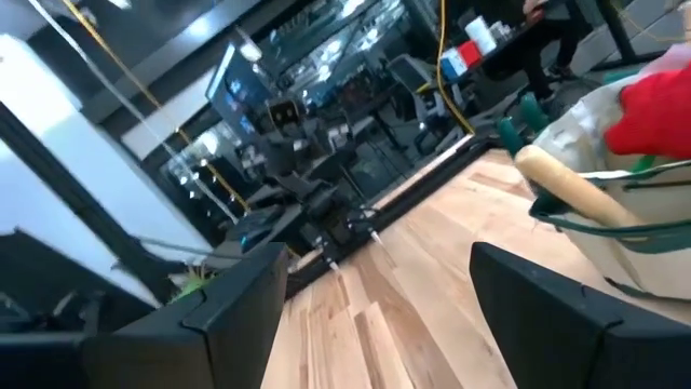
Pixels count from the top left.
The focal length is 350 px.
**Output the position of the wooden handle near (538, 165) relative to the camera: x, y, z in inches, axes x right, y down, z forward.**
(4.3, -0.7, 8.0)

